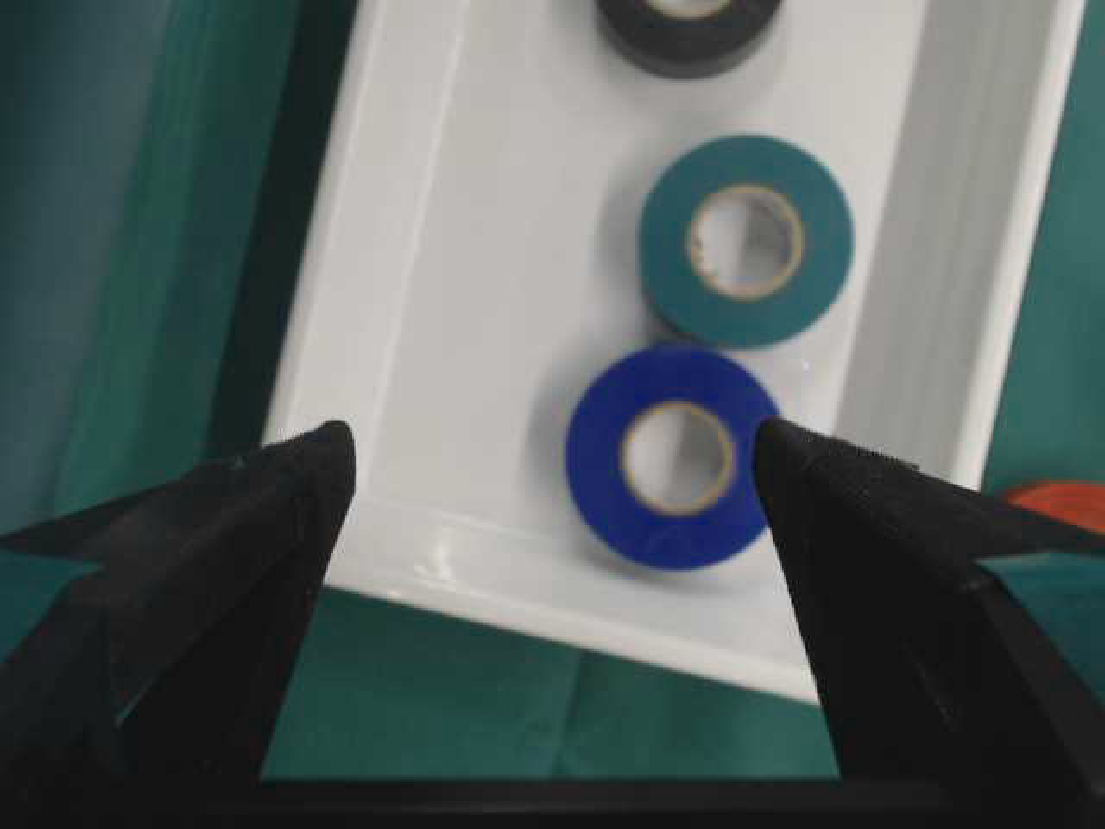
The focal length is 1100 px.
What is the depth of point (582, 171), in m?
0.387
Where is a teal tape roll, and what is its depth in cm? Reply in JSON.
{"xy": [769, 168], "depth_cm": 36.3}
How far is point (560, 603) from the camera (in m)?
0.353
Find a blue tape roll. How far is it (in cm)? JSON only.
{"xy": [658, 375], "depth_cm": 36.7}
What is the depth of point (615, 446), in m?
0.368
